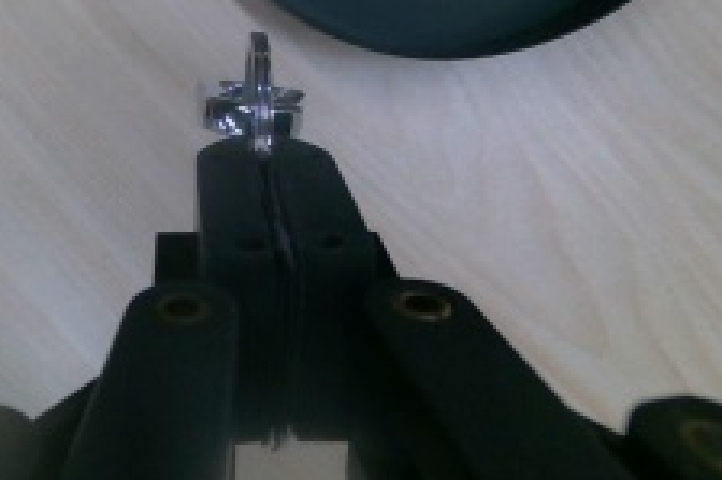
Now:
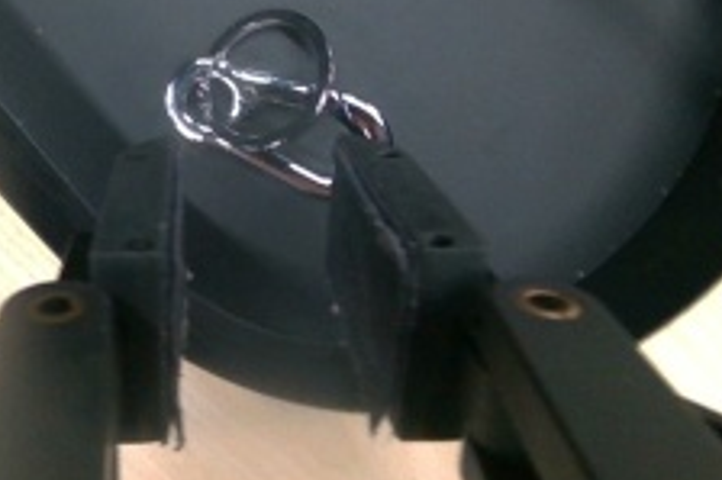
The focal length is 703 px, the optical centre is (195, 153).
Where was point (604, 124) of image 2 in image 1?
out of view
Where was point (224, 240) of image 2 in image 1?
out of view
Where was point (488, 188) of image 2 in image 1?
out of view
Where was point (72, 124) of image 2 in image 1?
out of view
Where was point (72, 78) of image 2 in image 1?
out of view
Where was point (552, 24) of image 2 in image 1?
out of view
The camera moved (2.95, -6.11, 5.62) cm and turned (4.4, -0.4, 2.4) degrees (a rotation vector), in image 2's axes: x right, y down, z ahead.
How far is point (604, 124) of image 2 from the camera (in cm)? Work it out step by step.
Match in image 1: out of view, so can't triangulate
Depth by eye ~ 14.8 cm
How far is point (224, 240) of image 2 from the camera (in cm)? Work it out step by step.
Match in image 1: out of view, so can't triangulate
Depth by eye ~ 15.8 cm
